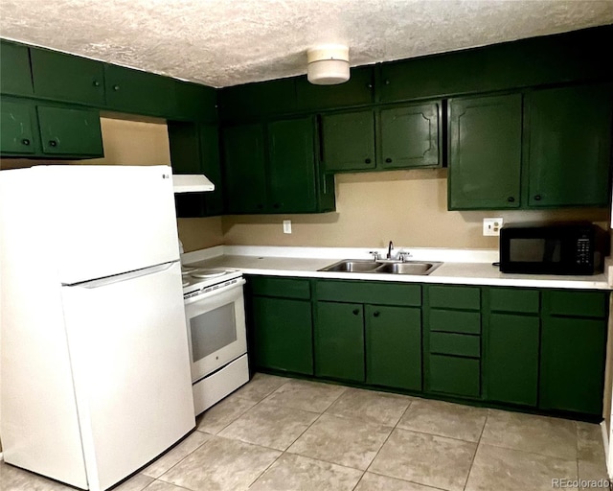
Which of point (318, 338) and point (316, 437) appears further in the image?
point (318, 338)

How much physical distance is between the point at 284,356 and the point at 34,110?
227cm

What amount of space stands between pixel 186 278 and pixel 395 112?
1.82 meters

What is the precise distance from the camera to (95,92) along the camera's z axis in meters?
2.81

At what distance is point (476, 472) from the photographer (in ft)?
7.89

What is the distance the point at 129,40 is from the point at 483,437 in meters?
2.89

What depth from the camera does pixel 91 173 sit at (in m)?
2.24

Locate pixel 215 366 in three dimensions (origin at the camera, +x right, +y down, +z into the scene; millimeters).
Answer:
(-620, 821, 3248)

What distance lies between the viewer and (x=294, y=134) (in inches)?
140

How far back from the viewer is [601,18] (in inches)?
99.0

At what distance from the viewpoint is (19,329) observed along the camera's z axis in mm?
2393

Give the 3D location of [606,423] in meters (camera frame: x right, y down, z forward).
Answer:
(1.62, 0.96, 2.58)

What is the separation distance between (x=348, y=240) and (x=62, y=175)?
2207 mm

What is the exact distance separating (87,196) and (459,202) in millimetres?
2194

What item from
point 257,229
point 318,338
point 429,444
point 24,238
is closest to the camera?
point 24,238

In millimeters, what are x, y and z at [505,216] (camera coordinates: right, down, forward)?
(1355, -199, 3270)

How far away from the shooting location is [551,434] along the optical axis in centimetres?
270

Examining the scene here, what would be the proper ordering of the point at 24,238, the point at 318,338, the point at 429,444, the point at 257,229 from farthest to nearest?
the point at 257,229, the point at 318,338, the point at 429,444, the point at 24,238

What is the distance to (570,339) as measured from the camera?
2.73 m

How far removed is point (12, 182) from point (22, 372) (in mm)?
965

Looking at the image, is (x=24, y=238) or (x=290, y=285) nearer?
(x=24, y=238)

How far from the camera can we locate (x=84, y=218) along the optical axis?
2.21 metres

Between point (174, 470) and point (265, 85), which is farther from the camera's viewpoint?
point (265, 85)
